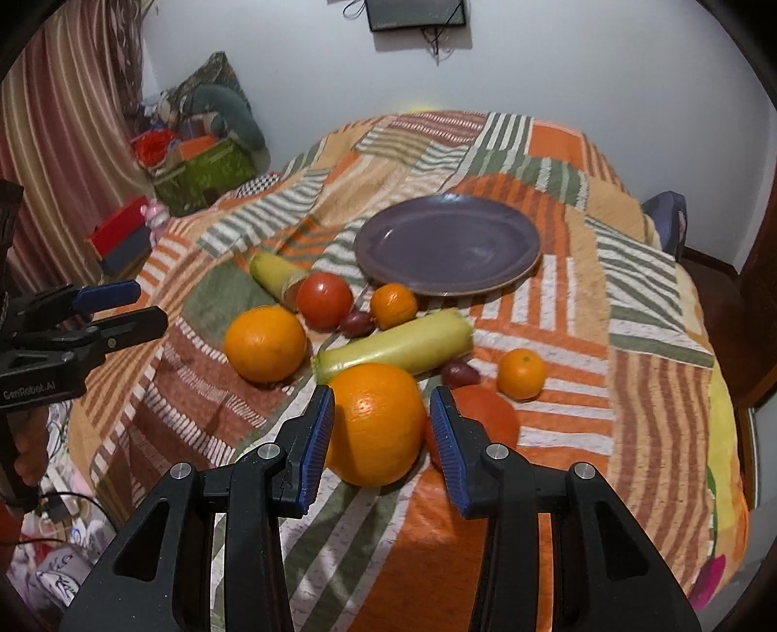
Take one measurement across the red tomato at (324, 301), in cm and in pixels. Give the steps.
Physical size ≈ 4.6 cm
Opposite edges: (303, 280), (342, 319)
Size in the image = √((342 − 303)² + (319 − 280)²) = 55 px
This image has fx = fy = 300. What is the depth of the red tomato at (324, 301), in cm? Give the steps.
Distance = focal length × physical size / size in the image = 300 × 4.6 / 55 = 25.1 cm
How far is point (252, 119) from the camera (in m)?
1.23
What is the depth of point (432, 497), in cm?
14.0
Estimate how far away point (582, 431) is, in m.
0.15
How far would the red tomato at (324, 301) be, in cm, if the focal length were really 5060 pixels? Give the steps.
Distance = focal length × physical size / size in the image = 5060 × 4.6 / 55 = 423.2 cm
